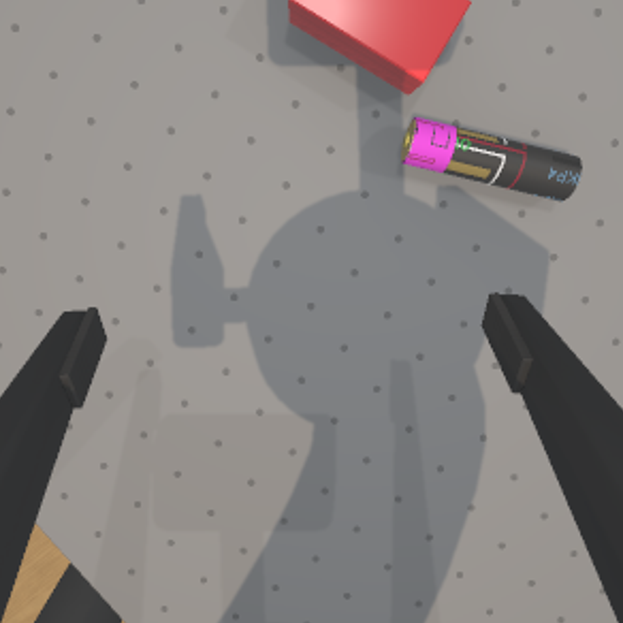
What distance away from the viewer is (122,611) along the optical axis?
0.818ft

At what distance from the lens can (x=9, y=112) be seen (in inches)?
7.76

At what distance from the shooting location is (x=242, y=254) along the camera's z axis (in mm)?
215

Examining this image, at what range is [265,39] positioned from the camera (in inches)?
7.70

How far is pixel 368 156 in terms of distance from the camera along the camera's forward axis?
8.19 inches

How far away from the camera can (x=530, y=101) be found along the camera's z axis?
0.206 metres

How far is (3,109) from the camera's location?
0.646 feet

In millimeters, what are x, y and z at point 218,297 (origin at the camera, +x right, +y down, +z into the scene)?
(-40, -8, 218)

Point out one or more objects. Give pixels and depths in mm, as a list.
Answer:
- block (374, 7): 172 mm
- battery (491, 158): 193 mm

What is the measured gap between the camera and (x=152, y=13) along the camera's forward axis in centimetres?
19.1
